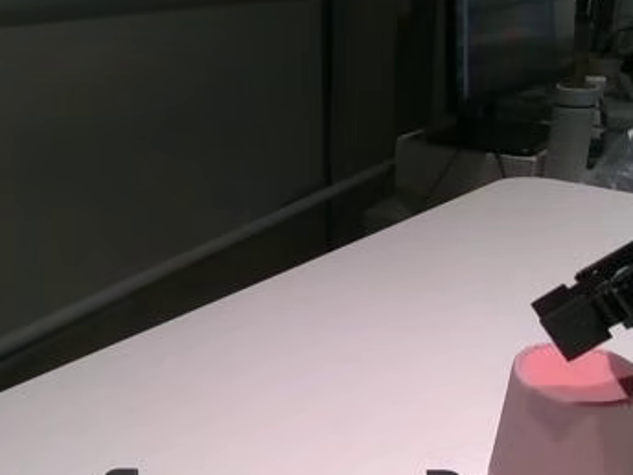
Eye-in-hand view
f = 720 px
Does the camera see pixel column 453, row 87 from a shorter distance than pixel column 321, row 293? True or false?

false

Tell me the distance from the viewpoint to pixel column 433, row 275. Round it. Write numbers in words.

sixty-three centimetres

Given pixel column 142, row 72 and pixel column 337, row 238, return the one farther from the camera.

pixel column 337, row 238

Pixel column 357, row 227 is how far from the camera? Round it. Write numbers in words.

one hundred fifty-four centimetres

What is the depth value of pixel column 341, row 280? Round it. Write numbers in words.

sixty-one centimetres

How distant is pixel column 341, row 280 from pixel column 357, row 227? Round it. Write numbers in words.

ninety-three centimetres

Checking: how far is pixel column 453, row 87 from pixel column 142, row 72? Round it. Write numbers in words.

forty-six centimetres

